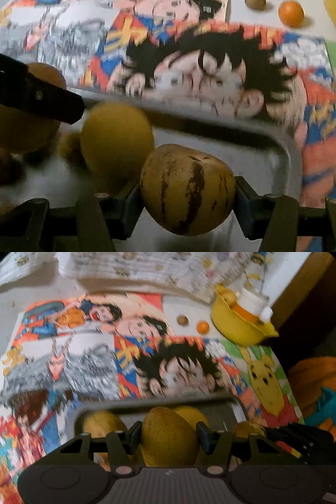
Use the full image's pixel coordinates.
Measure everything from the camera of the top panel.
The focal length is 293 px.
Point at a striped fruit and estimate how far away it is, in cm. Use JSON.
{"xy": [187, 190], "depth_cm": 11.5}
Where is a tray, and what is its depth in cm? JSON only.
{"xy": [282, 145], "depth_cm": 22.6}
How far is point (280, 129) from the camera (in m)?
0.252
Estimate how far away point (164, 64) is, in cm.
30.8
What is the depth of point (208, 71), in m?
0.295
